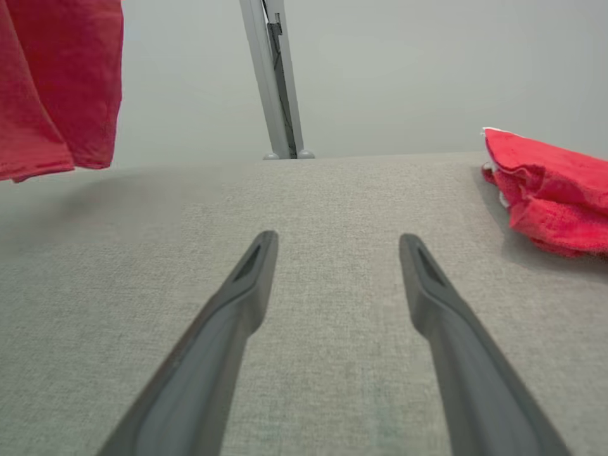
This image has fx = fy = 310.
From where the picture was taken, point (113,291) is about 22.7 cm away.
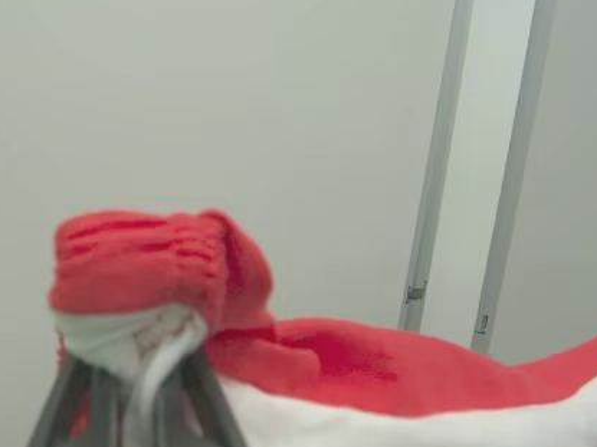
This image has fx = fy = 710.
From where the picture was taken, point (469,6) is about 118.7 cm away.
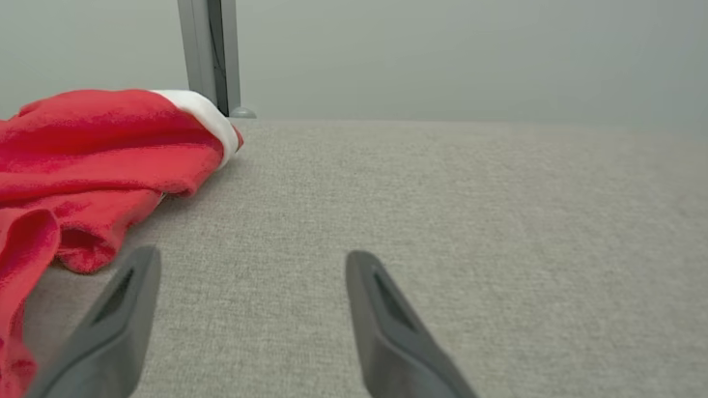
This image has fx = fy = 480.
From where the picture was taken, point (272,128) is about 34.1 cm away.
